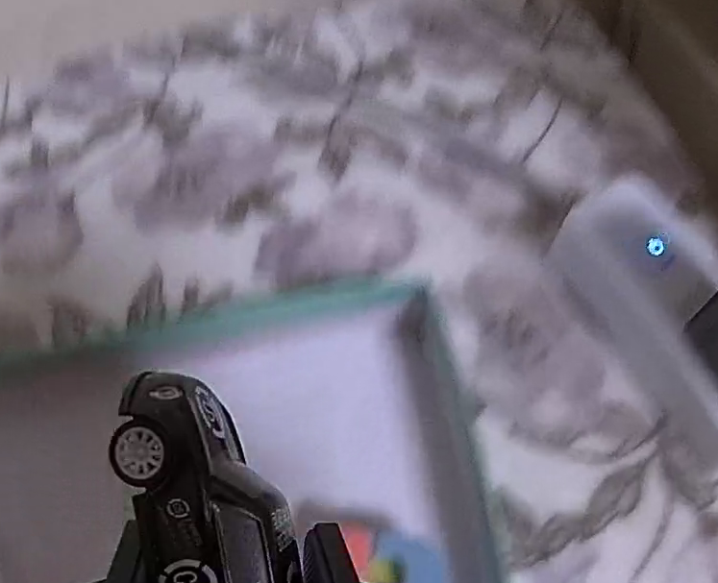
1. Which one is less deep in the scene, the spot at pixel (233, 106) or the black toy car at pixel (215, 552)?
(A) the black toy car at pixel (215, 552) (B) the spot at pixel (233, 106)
A
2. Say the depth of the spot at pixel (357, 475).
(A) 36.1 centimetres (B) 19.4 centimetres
B
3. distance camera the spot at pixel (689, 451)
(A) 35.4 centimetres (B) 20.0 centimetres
B
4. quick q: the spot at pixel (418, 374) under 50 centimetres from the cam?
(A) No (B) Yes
B
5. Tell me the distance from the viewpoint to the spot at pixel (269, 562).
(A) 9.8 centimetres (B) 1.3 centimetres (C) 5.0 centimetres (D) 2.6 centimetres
A
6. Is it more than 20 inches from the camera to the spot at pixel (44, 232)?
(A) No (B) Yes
A
